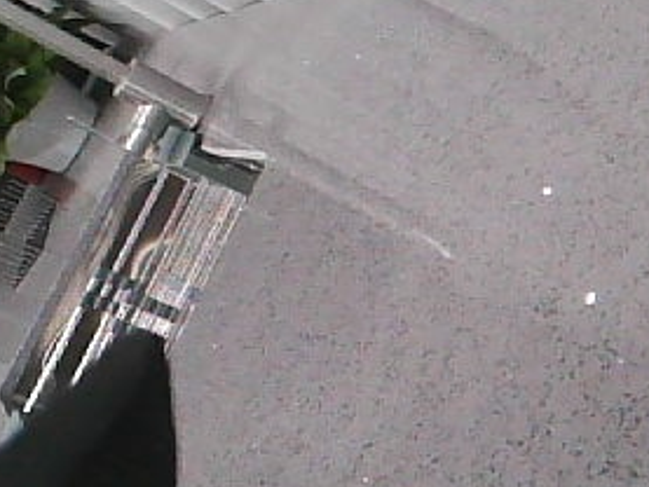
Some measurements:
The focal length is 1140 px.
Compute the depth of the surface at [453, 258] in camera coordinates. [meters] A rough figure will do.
about 0.60 meters
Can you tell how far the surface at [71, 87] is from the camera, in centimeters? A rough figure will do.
about 172 centimeters
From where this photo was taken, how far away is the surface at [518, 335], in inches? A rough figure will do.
about 20 inches
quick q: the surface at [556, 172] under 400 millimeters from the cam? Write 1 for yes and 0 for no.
0
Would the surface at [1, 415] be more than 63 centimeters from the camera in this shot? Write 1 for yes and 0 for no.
1
